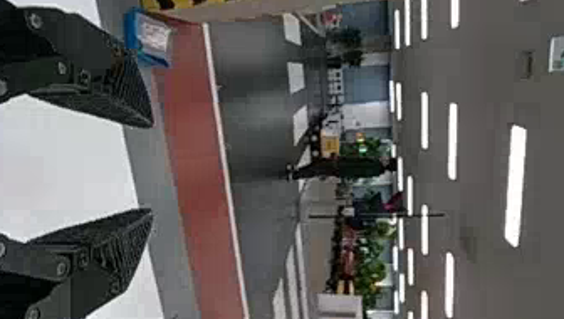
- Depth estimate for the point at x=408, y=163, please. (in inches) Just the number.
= 434.9
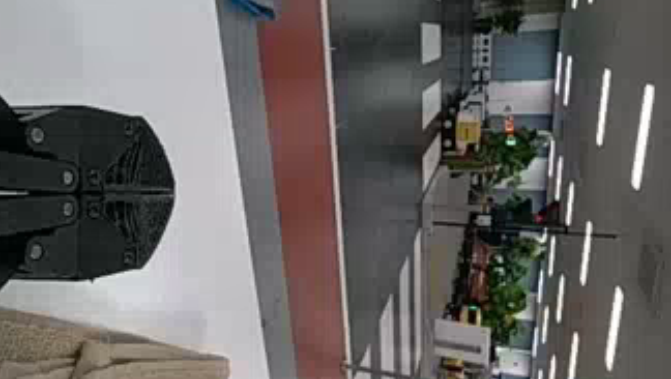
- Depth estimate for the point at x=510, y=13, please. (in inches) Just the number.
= 526.4
